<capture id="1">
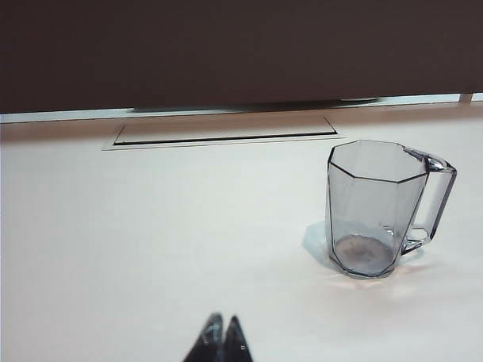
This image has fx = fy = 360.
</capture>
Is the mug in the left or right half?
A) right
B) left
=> A
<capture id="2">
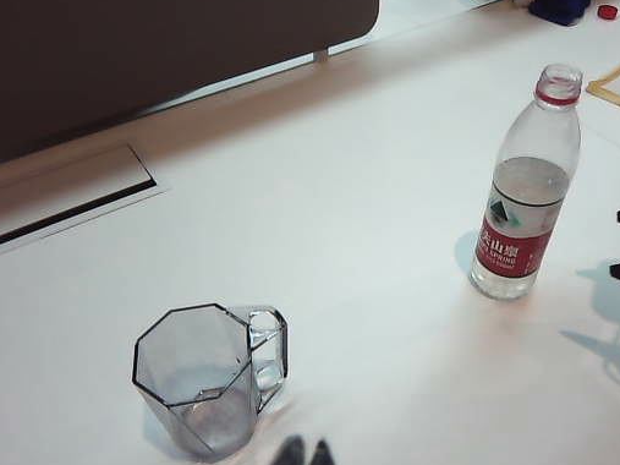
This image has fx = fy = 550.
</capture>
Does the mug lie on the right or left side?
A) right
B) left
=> B
